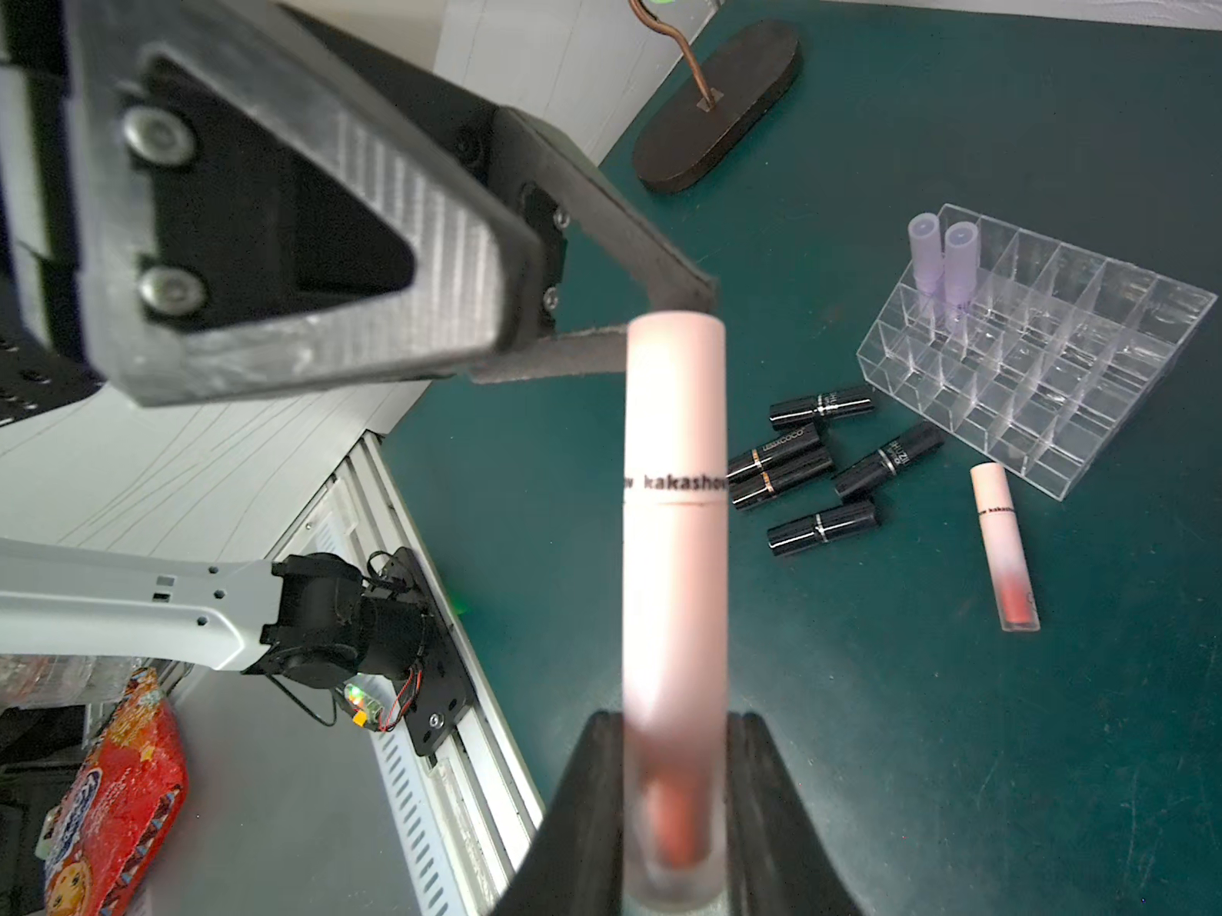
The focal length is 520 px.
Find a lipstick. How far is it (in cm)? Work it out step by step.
Pixel: (844, 401)
Opposite edges: (769, 418), (873, 396)
Apparent size = √((873 − 769)² + (418 − 396)²) = 106 px
Real size ≈ 7.6 cm
Depth = focal length × real size ÷ apparent size = 520 × 7.6 ÷ 106 = 37.3 cm
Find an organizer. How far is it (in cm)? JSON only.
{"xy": [988, 373], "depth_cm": 35.2}
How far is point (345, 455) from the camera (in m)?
0.72
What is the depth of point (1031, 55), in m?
0.44
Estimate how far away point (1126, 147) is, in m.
0.37
